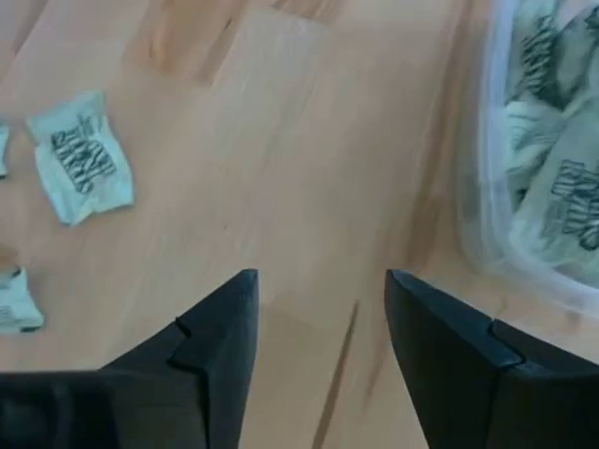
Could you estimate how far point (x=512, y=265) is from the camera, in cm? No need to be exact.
Close to 13 centimeters.
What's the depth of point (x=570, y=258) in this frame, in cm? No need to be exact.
13 centimeters, roughly.
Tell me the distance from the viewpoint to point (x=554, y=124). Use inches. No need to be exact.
It's about 5 inches away.
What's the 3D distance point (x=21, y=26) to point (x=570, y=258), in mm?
Somewhere around 237 millimeters.
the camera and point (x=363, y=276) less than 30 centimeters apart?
yes
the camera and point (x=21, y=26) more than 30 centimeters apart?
no
